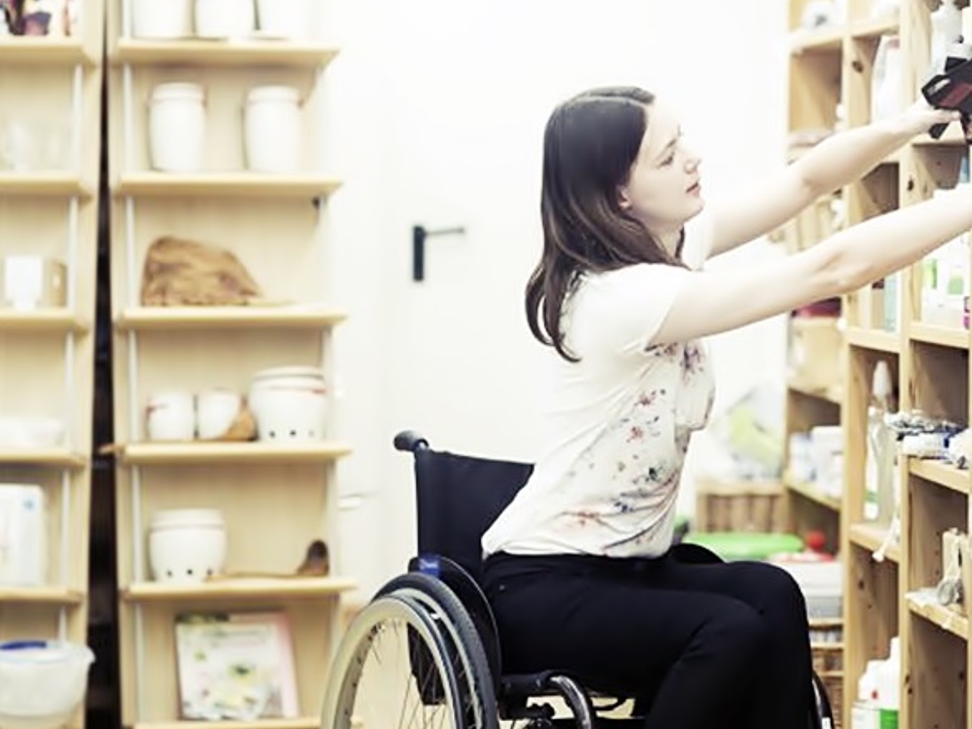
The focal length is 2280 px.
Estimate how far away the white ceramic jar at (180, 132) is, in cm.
489.5
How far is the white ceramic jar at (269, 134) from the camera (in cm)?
494.9
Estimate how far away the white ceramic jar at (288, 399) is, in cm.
496.1
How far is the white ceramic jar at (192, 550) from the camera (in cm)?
490.6
